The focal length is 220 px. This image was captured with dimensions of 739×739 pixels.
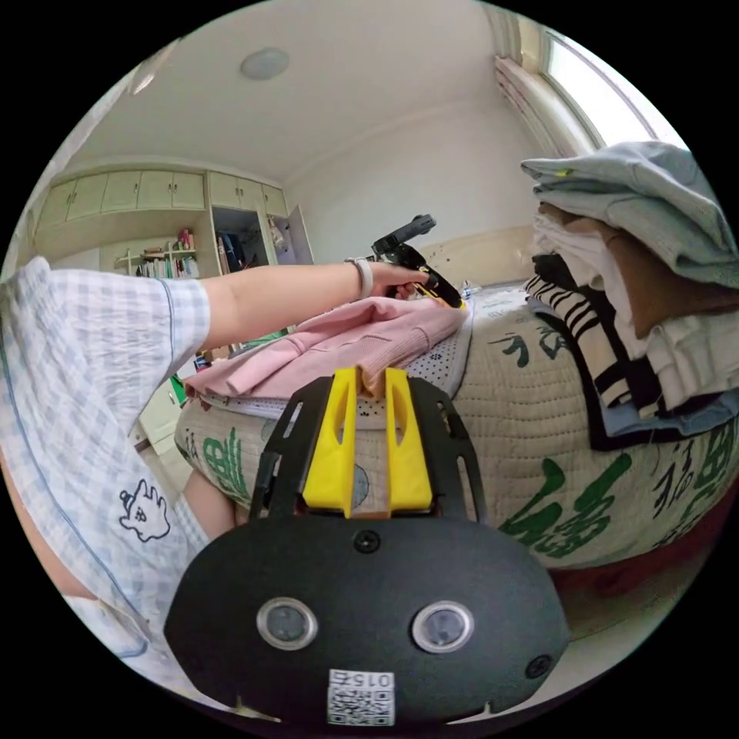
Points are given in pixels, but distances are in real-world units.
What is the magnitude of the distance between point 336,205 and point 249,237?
1.375 m

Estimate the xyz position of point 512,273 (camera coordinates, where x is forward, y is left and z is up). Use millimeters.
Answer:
(1954, -1558, 1109)

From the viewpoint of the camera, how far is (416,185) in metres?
2.000

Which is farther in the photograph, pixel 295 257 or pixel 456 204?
pixel 295 257

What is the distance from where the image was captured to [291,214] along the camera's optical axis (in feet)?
8.762

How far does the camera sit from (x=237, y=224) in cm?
228.3

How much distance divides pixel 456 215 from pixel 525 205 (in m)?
0.844

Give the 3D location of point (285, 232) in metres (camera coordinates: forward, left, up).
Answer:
(2.795, 1.327, 2.195)

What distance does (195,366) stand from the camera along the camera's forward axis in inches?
77.07

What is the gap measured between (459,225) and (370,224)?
3.617 ft

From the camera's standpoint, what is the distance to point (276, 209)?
2.516m

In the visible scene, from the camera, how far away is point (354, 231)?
2491mm

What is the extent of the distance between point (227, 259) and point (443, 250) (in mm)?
2499

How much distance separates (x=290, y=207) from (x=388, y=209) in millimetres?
1599

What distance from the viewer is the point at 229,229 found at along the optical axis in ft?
7.550

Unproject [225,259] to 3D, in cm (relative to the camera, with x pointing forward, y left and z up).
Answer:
(197.0, 166.9, 132.4)

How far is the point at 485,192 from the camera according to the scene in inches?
68.87

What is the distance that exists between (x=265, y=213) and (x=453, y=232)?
251.6 centimetres

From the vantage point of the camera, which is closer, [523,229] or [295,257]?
[523,229]

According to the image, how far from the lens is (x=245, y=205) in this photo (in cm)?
206.5
